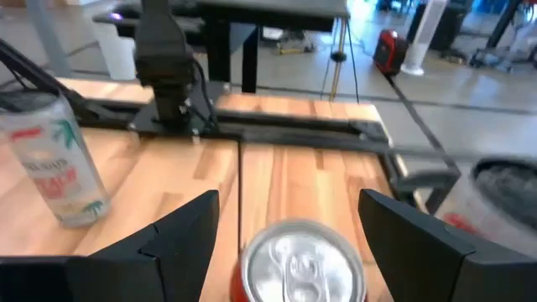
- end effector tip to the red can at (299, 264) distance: 3 centimetres
